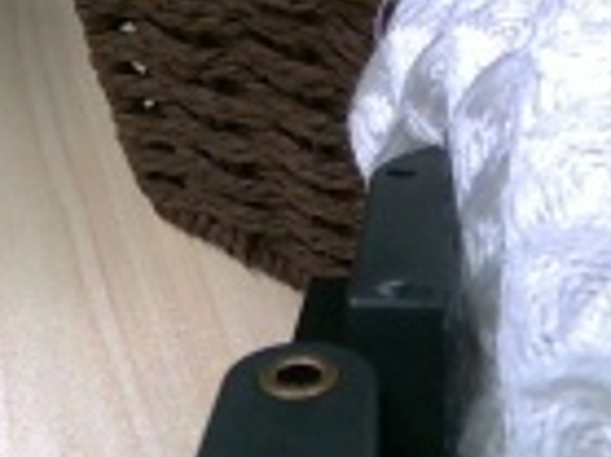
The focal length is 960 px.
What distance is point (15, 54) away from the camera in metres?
0.265

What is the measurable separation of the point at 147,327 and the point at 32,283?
0.029 m

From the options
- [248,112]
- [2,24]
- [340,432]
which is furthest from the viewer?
[2,24]

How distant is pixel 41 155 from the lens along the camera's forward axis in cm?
24.7

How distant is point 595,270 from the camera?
0.072m

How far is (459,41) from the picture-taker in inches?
3.24

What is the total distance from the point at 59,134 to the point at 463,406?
0.631ft

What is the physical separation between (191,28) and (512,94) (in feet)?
0.322

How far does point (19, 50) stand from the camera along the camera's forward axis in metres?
0.266

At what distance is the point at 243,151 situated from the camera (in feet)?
0.632

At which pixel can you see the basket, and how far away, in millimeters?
[213, 2], 159 millimeters

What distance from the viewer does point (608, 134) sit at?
75 mm

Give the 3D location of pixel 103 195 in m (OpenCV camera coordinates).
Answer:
(-0.048, -0.008, 0.240)

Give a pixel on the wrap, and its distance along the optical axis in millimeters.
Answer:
[569,90], 77 millimeters

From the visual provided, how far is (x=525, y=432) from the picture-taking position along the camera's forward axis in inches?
2.78

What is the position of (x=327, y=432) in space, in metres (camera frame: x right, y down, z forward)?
(0.002, 0.014, 0.066)

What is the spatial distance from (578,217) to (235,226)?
0.478 ft

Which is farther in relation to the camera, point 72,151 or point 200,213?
point 72,151

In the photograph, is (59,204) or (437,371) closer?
(437,371)
